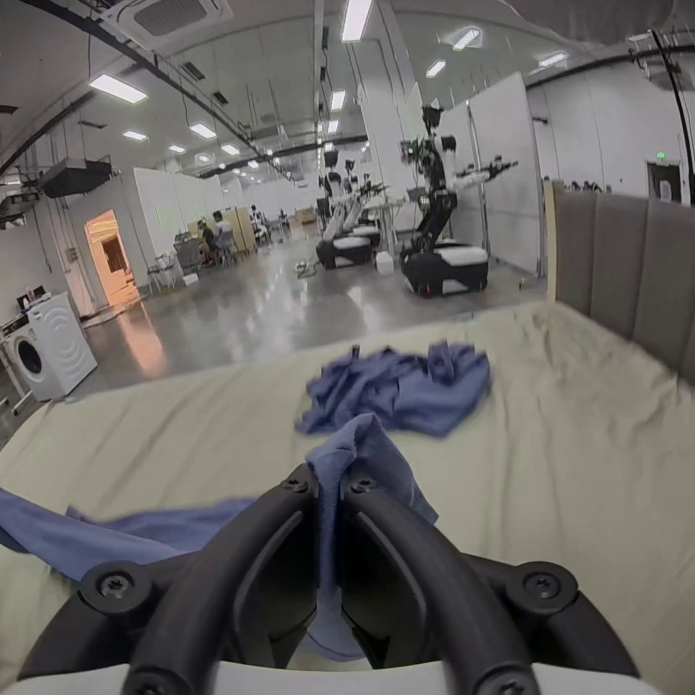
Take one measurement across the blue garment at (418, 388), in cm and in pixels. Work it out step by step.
Actual span ≈ 33.7 cm
Endpoints: (307, 385), (487, 390)
Span in the image = √((487 - 307)² + (390 - 385)²) = 180 px
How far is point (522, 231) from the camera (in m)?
2.12
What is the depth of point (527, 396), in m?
0.44
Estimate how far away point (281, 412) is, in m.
0.56
